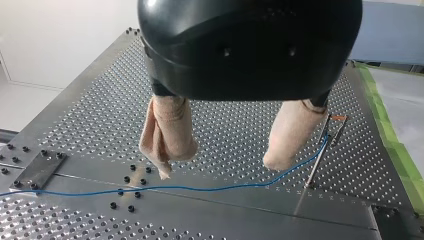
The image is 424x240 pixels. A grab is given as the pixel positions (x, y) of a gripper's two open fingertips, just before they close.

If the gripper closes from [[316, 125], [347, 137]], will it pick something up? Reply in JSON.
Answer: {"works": true}

